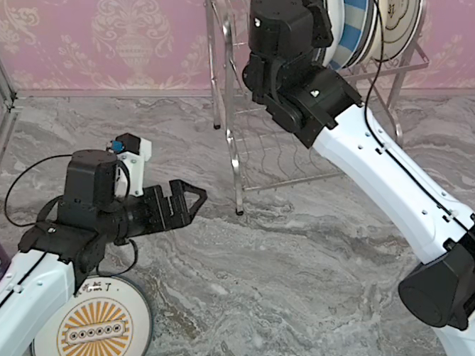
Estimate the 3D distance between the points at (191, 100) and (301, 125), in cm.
67.0
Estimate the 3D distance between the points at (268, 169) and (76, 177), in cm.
53.6
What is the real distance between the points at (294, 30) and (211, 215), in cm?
55.2
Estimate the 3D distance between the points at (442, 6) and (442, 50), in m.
0.136
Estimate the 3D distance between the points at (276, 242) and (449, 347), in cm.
41.0
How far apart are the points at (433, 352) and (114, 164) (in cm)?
60.3
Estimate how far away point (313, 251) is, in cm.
98.1
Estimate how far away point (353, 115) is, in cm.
58.4
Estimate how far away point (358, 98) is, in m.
0.596
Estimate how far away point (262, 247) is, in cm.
98.7
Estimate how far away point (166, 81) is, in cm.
125.2
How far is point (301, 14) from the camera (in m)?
0.566
